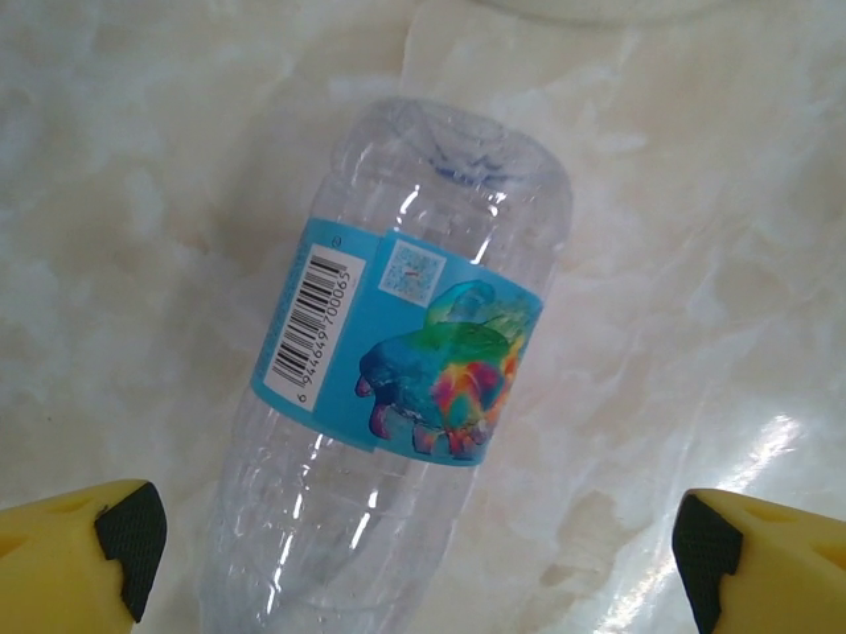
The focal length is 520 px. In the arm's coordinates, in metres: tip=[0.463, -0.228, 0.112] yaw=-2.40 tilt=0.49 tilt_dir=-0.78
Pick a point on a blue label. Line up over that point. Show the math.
Blue label: at (391, 353)
Going straight down, the gripper lands at: (421, 471)
Gap right in the picture ≈ -0.007 m
Gap up in the picture ≈ 0.028 m
Picture right, in the arm's axes = (cos(yaw), sin(yaw)) = (cos(-2.40), sin(-2.40)) = (-0.737, -0.675)
Picture up, in the arm's axes = (-sin(yaw), cos(yaw)) = (0.675, -0.737)
Move = gap right · picture right + gap up · picture up = -0.007 · (-0.737, -0.675) + 0.028 · (0.675, -0.737) = (0.024, -0.016) m
Goal = tip + move = (0.463, -0.228) + (0.024, -0.016) = (0.487, -0.244) m
Length of the move = √(0.024² + (-0.016)²) = 0.029 m
Lined up before moving (within 0.02 m)? 0.029 ≥ 0.02, so no
